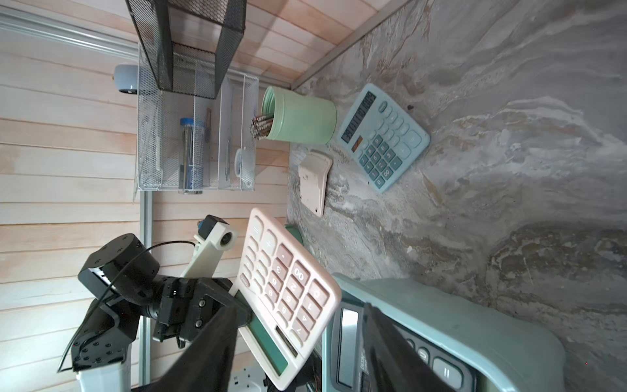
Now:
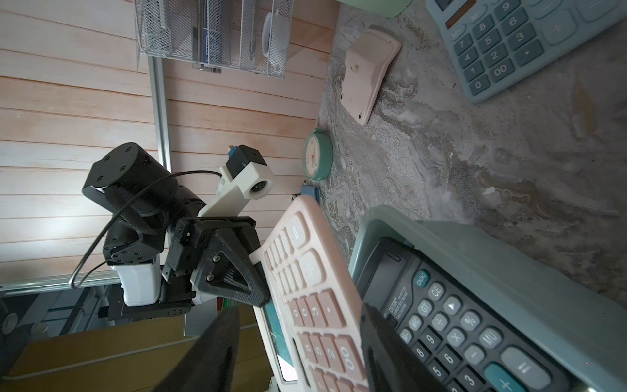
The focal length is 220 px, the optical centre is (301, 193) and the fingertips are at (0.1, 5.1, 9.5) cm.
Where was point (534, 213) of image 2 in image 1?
[437, 259]
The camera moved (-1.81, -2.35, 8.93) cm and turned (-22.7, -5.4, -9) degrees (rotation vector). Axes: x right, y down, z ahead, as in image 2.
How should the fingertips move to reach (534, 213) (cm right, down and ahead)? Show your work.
Match in image 1: (437, 259)
Lens distortion: small
With the camera's turn undone = (437, 259) rotated by (22.7, 5.4, 9) degrees = (453, 193)
Shift in x = 453 − 534 = -81 px
Pixels from centre = 453 − 301 = 152 px
Depth = (focal length × move right − pixels from centre × move ahead) / shift = (220 × (-1.81) − 152 × 8.93) / (-81) = (-398.2 − 1357.36) / (-81) = -1755.56 / (-81) = 21.7 cm
Right of the camera ≈ 23.2 cm
Down from the camera ≈ 1.9 cm
Offset = (right, down, depth) − fingertips = (23.2, 1.9, 21.7) − (0.1, 5.1, 9.5) = (23.1, -3.2, 12.2) cm
Would closing now pinch that exact spot? no
